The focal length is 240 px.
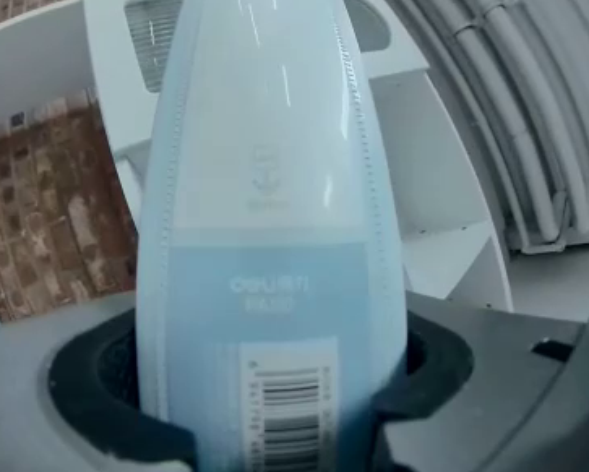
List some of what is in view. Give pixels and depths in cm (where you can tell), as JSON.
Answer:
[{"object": "barcode label", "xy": [273, 401]}, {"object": "case", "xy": [270, 172], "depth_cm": 7.8}]

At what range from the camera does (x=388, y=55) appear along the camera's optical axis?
379 millimetres

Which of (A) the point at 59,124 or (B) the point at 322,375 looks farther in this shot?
(A) the point at 59,124

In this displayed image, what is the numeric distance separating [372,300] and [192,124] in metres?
0.085

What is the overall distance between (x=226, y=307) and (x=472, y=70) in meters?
1.283

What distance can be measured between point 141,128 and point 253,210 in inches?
9.14

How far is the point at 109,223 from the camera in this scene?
0.463 metres

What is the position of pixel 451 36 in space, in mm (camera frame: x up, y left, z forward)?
(813, -741, 758)

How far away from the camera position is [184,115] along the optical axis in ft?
0.239

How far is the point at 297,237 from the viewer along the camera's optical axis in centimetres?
7.8

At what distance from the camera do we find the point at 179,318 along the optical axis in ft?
0.239

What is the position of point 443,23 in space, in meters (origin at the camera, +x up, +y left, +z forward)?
(0.882, -0.719, 0.747)

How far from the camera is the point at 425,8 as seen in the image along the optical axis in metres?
0.767

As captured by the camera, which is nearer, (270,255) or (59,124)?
(270,255)

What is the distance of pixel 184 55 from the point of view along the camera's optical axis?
0.072 meters

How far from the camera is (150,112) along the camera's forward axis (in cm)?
21.9

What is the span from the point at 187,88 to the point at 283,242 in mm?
66
